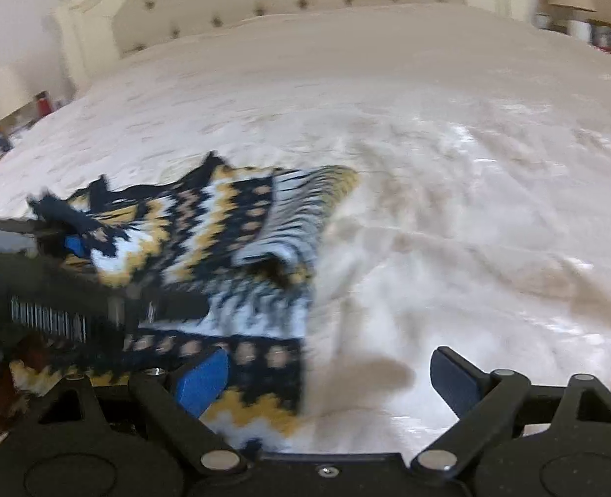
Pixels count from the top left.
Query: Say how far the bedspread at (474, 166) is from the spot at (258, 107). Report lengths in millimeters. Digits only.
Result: 329
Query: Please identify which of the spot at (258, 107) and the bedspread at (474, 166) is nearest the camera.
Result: bedspread at (474, 166)
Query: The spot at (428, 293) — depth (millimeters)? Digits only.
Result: 190
